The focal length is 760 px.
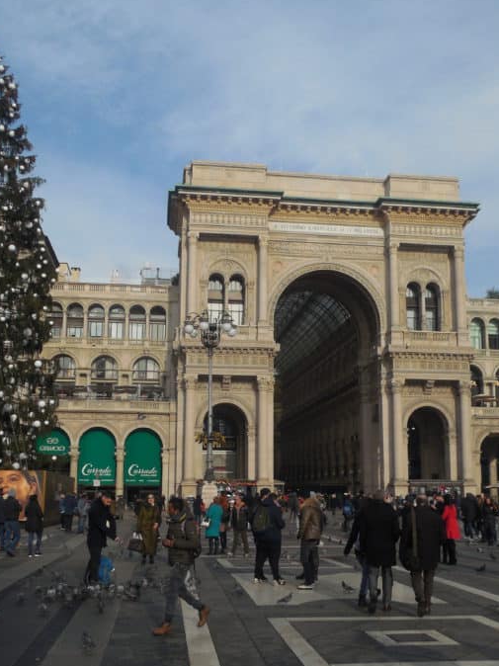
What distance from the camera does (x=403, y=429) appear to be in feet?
165

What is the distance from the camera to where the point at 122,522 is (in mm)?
37492

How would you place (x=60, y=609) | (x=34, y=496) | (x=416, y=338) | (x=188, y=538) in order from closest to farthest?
(x=188, y=538)
(x=60, y=609)
(x=34, y=496)
(x=416, y=338)

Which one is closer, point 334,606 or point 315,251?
point 334,606

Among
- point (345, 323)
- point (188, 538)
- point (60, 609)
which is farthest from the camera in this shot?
point (345, 323)

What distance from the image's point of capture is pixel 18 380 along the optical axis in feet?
88.9

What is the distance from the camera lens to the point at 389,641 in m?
8.32

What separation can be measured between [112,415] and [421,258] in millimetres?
24086

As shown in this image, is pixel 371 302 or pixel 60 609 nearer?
pixel 60 609

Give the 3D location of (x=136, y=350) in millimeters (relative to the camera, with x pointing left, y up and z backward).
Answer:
(8839, -1383, -60092)

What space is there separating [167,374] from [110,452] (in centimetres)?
785

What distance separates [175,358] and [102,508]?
128 ft

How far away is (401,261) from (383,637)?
4648 centimetres

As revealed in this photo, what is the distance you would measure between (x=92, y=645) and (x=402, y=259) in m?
48.0

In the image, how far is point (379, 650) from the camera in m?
7.90

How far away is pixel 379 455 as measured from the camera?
167ft

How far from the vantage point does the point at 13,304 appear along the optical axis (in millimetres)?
27582

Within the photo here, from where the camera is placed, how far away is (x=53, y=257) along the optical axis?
51572 mm

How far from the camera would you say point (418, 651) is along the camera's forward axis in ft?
25.8

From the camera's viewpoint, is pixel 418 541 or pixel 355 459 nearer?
pixel 418 541

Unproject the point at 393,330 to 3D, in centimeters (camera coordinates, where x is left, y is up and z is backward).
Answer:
(-977, 16, -5121)

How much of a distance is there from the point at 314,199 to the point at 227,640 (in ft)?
150

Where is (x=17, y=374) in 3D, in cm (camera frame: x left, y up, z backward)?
(814, -145, -2690)
